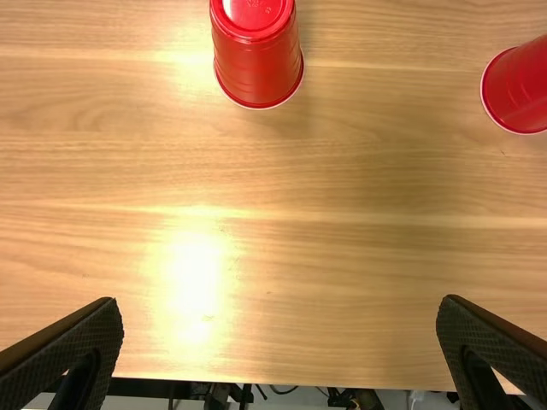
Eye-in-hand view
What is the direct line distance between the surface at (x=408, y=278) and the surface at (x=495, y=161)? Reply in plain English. They're about 15.8 centimeters apart.
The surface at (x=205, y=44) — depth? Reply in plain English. The depth is 35.4 centimeters.
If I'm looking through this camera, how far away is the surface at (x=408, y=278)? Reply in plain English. 35.3 centimeters, roughly.
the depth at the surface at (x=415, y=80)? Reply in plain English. Maybe 35.7 centimeters.
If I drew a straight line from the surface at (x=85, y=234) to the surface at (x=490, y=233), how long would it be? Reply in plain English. Roughly 43.1 centimeters in a straight line.
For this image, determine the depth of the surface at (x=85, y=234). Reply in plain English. The camera is 35.0 centimeters from the surface at (x=85, y=234).
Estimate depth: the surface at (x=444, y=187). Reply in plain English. Around 35.5 centimeters.
